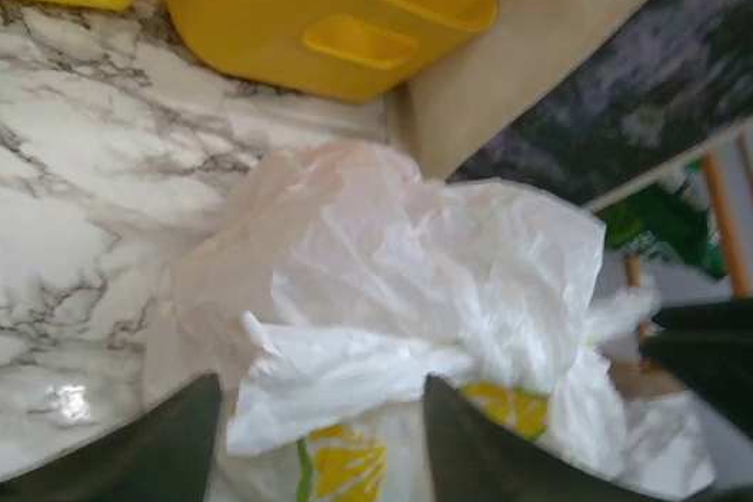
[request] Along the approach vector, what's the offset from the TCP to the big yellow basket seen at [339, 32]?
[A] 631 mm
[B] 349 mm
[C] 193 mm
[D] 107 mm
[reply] B
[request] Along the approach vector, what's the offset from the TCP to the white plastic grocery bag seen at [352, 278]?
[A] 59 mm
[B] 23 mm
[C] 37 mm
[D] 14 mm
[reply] A
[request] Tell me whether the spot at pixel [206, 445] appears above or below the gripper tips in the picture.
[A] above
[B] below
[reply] B
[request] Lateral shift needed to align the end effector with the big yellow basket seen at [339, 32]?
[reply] 2 mm to the right
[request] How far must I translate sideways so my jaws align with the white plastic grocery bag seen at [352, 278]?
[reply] 9 mm to the right
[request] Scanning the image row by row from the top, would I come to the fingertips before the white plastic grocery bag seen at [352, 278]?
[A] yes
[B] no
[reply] B
